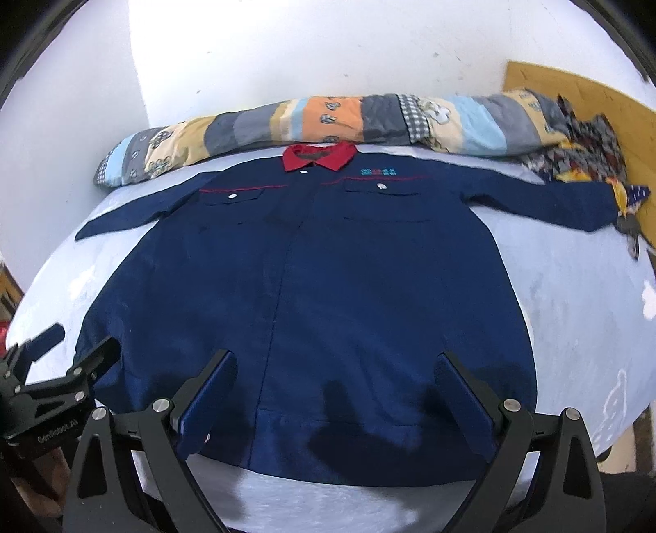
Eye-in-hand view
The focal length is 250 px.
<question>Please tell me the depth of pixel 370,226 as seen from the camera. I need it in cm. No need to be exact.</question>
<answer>32</answer>
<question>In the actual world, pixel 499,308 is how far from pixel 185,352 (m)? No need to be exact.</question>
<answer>0.31</answer>
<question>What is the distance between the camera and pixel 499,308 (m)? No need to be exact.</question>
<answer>0.21</answer>
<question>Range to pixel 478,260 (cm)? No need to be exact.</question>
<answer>25</answer>
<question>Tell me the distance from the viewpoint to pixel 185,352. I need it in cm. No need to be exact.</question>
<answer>21</answer>
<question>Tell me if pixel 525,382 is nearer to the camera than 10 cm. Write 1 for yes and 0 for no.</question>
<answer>0</answer>
